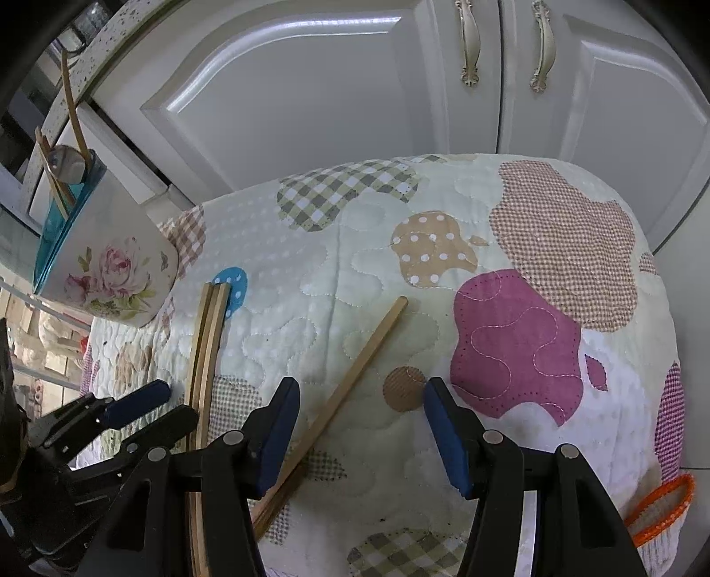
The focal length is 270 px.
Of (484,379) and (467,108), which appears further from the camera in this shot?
(467,108)

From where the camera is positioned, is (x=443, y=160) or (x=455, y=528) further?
(x=443, y=160)

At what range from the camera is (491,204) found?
0.145 m

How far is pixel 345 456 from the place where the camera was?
119mm

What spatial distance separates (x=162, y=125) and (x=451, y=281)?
0.361 meters

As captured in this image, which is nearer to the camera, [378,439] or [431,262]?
[378,439]

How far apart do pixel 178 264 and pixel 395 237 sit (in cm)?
19.0

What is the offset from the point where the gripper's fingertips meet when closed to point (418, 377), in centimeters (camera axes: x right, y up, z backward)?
(2.7, 0.7, 0.5)

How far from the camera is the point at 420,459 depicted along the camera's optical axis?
0.110 metres

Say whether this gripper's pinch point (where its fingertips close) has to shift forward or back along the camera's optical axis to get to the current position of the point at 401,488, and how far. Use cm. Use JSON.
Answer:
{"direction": "back", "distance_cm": 2.2}

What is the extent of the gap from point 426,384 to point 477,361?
0.028m

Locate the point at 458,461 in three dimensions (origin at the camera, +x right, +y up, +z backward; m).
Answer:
(0.032, -0.046, -0.073)

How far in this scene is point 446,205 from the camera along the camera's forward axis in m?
0.152

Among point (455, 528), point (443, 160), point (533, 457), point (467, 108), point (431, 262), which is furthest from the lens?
point (467, 108)

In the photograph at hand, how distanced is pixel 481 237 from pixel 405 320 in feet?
0.217

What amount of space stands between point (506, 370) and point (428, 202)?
4.25 inches

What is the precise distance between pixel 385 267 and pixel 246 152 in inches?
10.06

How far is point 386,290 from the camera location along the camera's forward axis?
0.144 meters

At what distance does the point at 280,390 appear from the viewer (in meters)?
0.108

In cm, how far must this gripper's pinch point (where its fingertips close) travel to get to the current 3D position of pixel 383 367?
1.6

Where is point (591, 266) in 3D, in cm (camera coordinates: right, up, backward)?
(13.7, 2.8, -11.6)

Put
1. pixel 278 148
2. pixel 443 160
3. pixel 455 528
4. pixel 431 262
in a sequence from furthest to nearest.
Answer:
1. pixel 278 148
2. pixel 443 160
3. pixel 431 262
4. pixel 455 528

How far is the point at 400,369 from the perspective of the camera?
128 millimetres

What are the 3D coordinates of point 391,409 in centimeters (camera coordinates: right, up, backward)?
(1.6, -4.4, -12.2)

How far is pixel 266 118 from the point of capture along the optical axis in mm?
224

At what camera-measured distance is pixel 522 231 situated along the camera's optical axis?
135 mm

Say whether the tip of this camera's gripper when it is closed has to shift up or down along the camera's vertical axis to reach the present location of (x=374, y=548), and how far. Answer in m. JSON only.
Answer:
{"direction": "down", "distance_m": 0.077}
